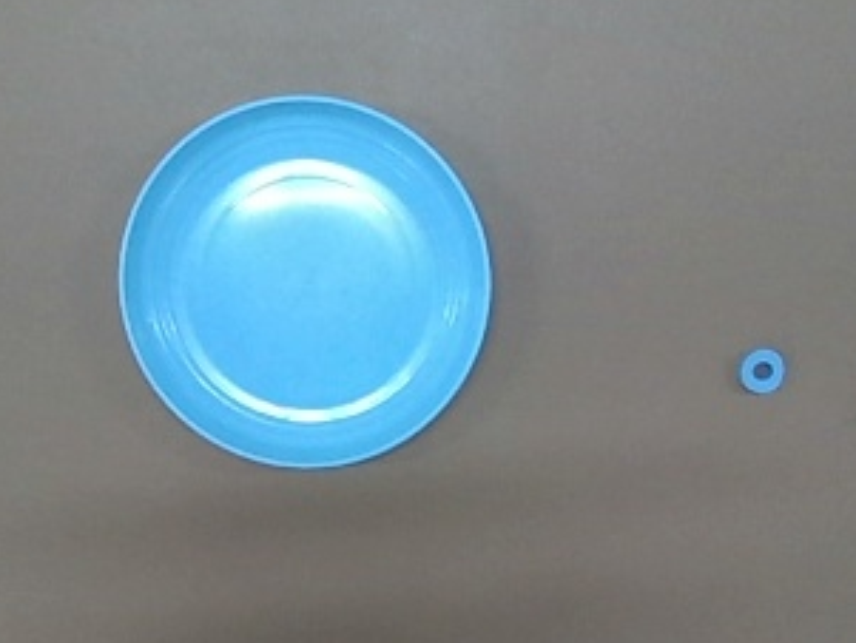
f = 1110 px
1. Measure the width of the blue plate from the image.
19.7 centimeters
2. The blue plate — depth?
60.5 centimeters
